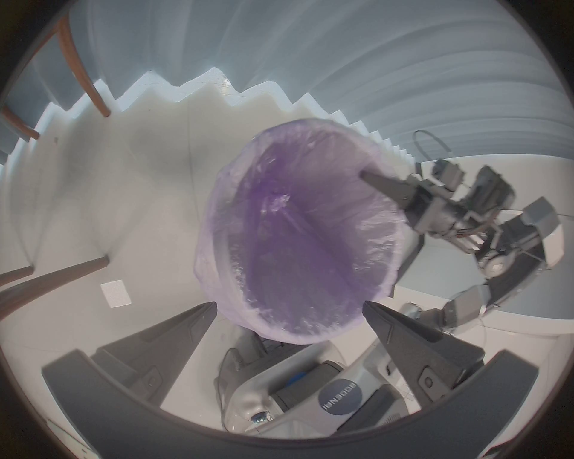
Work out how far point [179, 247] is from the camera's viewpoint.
Roughly 0.385m.
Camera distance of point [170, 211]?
Roughly 0.362m.
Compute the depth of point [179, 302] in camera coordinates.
Roughly 0.395m.
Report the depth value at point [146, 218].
Roughly 0.324m.
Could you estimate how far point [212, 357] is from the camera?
Roughly 0.426m.
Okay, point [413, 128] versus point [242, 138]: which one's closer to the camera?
Point [242, 138].
